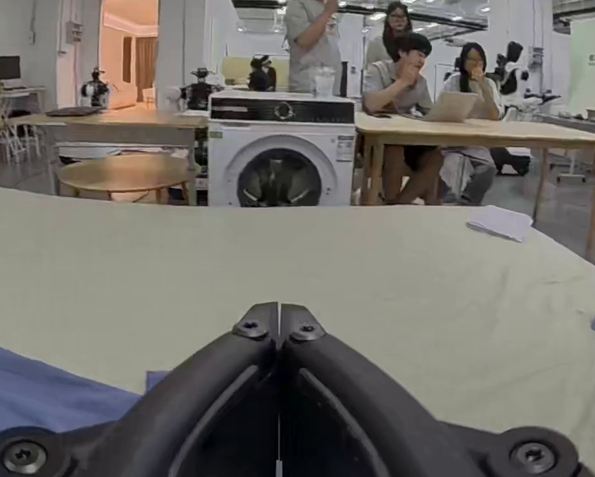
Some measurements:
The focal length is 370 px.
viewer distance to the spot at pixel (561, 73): 507.3 centimetres
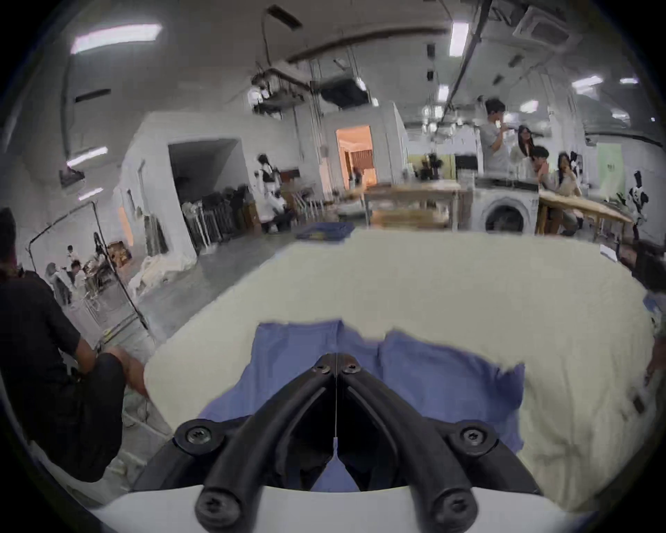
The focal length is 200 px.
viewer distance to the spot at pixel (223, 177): 445.6 centimetres
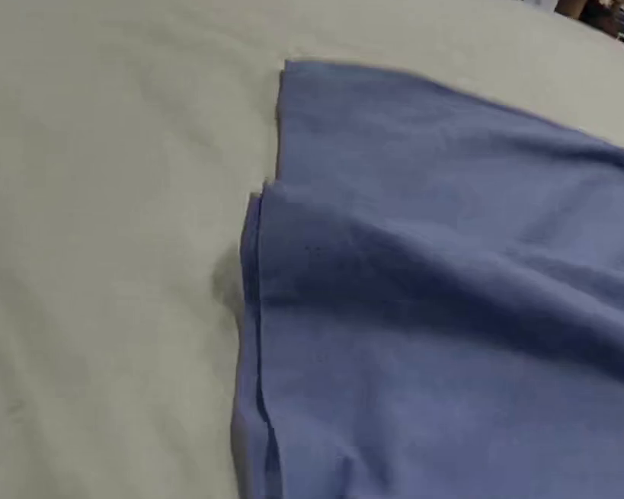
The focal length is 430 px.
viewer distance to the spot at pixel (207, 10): 38.0 centimetres
